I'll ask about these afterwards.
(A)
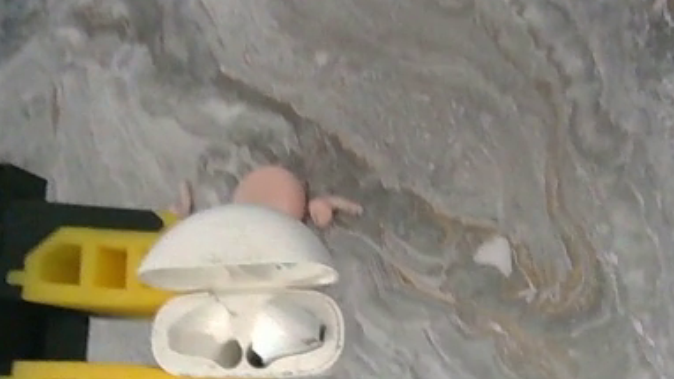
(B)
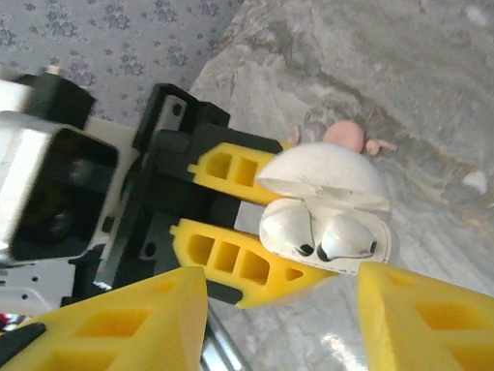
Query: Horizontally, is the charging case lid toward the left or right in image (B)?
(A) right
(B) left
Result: A
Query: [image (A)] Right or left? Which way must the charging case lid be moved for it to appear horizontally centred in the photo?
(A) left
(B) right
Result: B
